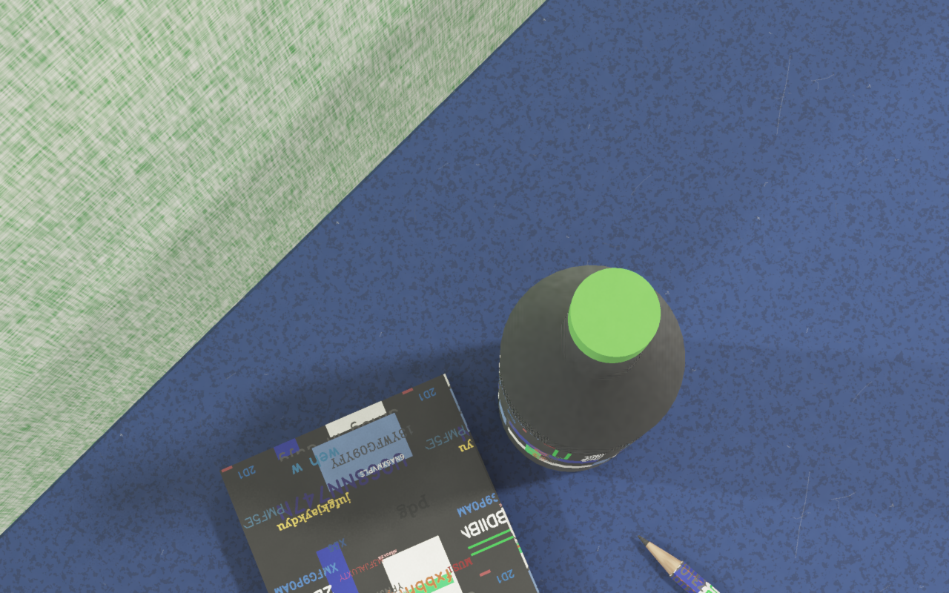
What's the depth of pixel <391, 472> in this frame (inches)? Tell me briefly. It's about 29.9 in away.
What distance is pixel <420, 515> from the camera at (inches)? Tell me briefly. About 29.8 in.
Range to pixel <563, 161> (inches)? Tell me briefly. About 31.9 in.
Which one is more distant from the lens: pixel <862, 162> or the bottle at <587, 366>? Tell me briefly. Pixel <862, 162> is further.
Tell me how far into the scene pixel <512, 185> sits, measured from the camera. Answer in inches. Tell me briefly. I'd say 31.8 in.
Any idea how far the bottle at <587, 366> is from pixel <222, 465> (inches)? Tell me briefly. It's about 12.5 in.
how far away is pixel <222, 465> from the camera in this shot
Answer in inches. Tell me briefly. Roughly 30.9 in from the viewpoint.
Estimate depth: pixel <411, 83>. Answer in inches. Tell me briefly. It's 51.7 in away.
